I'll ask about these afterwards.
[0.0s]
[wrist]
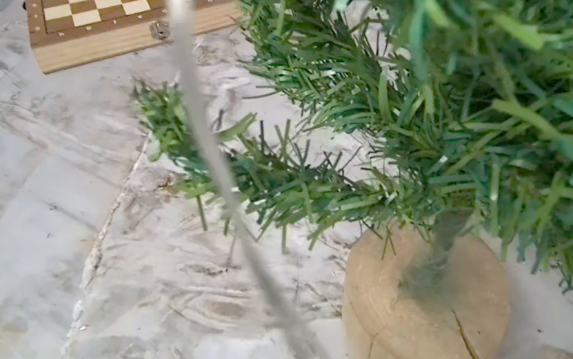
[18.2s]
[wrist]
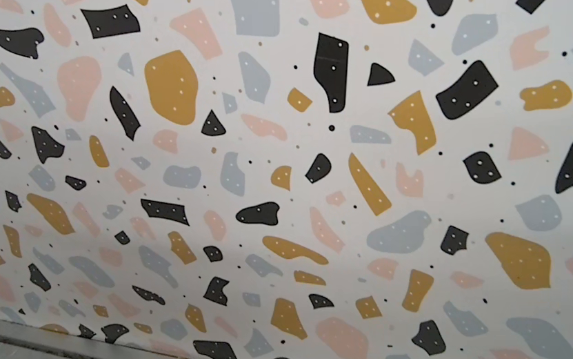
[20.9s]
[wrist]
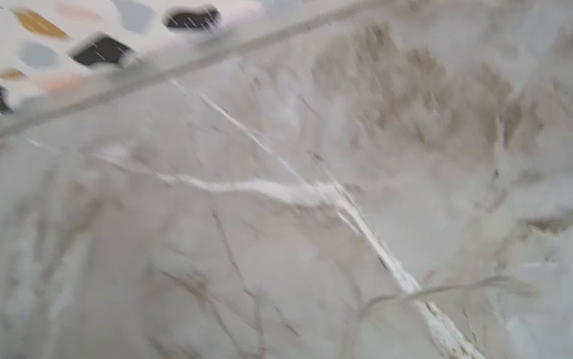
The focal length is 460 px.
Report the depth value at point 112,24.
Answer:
around 15.1 inches
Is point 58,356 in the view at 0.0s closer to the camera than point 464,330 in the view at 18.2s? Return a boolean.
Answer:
true
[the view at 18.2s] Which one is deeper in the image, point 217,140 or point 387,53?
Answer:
point 217,140
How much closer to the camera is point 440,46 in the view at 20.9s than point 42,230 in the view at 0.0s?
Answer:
4.4 inches
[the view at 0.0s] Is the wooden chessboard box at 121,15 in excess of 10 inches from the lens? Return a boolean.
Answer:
true
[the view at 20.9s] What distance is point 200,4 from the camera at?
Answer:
around 14.2 inches
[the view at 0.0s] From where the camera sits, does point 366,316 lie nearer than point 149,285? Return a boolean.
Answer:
true
